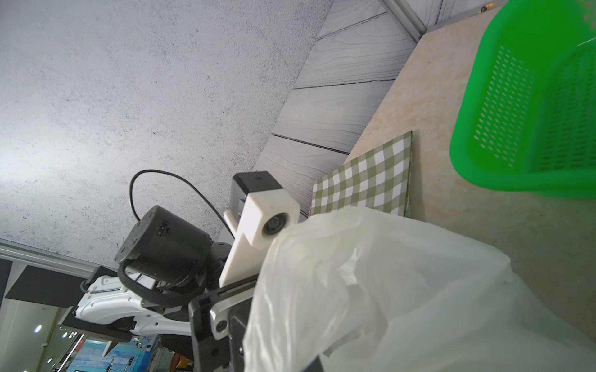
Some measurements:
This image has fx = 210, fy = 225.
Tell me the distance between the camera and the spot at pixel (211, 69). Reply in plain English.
Relative to the camera, the spot at pixel (211, 69) sits at a depth of 51.1 cm.
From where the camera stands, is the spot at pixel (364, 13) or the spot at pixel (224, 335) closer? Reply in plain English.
Of the two, the spot at pixel (364, 13) and the spot at pixel (224, 335), the one nearest the camera is the spot at pixel (224, 335).
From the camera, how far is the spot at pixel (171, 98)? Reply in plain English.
Looking through the camera, the spot at pixel (171, 98) is about 51.0 cm away.
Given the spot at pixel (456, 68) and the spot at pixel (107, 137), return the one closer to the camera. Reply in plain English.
Looking at the spot at pixel (456, 68) and the spot at pixel (107, 137), the camera sits closer to the spot at pixel (456, 68).
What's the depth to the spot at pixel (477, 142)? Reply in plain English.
In this image, the depth of the spot at pixel (477, 142) is roughly 23.2 cm.
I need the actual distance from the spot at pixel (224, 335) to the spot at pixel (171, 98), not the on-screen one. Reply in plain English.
The segment joining the spot at pixel (224, 335) and the spot at pixel (171, 98) has a length of 54.9 cm.
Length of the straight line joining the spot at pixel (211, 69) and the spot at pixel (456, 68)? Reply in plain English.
The vector from the spot at pixel (211, 69) to the spot at pixel (456, 68) has a length of 52.8 cm.
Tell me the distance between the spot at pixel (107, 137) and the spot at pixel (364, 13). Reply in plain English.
Between the spot at pixel (107, 137) and the spot at pixel (364, 13), the distance is 70.1 cm.
